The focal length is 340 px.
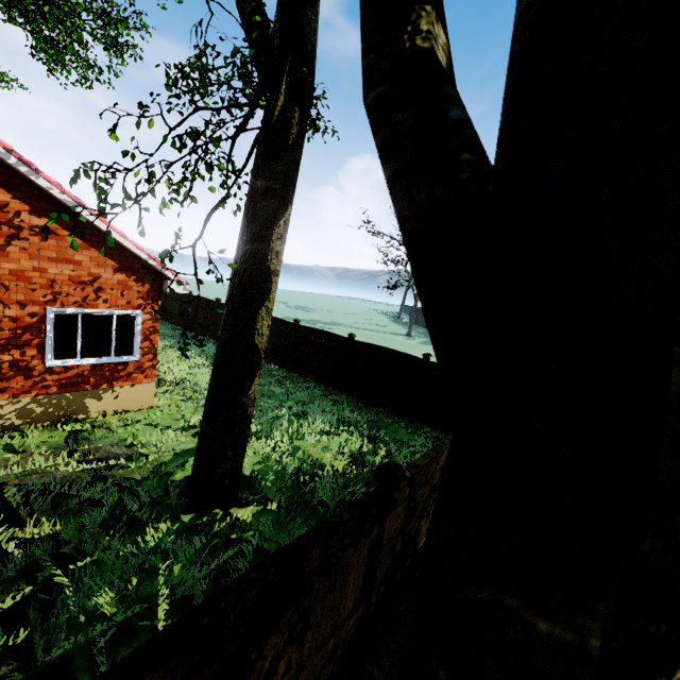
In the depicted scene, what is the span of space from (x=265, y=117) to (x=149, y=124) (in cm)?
232

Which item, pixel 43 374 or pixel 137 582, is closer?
pixel 137 582

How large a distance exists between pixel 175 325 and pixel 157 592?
68.1 ft

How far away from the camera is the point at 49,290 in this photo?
25.3ft

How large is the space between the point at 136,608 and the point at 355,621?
9.16 feet

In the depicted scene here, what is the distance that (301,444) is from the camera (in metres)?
9.30

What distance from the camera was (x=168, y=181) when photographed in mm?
4164

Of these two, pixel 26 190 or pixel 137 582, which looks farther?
pixel 26 190

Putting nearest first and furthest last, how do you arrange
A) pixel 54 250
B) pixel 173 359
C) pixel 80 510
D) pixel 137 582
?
pixel 137 582 < pixel 80 510 < pixel 54 250 < pixel 173 359

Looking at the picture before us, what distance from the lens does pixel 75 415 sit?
8.67m

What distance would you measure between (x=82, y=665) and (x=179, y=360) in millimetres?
11810

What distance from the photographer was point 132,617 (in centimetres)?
427

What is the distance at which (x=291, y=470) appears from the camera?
7809mm

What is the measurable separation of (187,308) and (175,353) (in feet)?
36.8

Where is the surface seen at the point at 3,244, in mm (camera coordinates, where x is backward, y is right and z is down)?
(-7008, -6931, -1960)

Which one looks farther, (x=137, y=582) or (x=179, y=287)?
(x=179, y=287)

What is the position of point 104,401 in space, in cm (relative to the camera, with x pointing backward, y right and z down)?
(-911, -631, 164)

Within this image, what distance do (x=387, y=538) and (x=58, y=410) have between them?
8.74m

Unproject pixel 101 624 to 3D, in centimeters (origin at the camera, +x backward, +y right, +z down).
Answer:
(-414, -290, 346)

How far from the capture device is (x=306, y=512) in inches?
264

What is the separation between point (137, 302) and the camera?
9.20 meters

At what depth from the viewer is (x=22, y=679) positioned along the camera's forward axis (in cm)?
144

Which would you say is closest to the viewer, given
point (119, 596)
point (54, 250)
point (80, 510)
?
point (119, 596)
